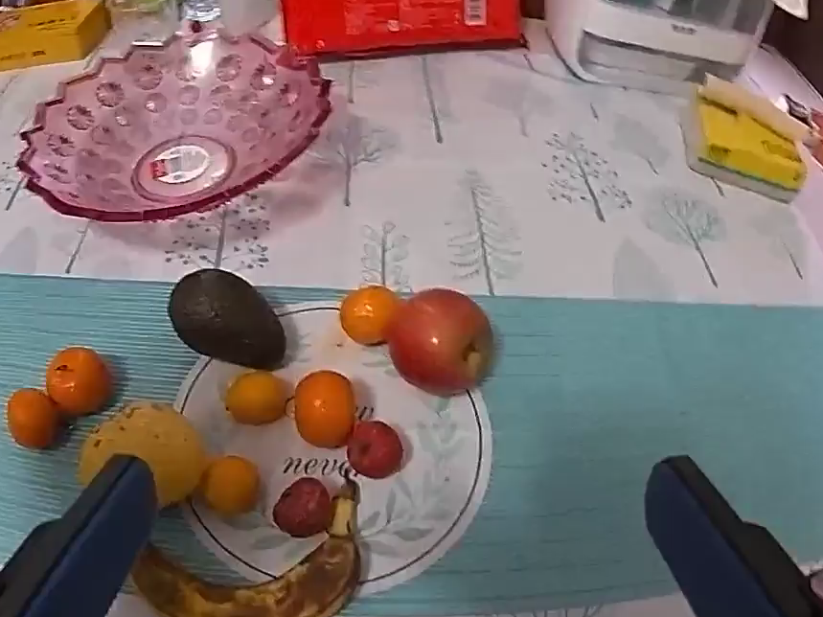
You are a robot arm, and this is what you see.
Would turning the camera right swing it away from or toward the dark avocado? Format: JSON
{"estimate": "away from"}
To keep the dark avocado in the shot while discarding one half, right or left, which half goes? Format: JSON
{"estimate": "right"}
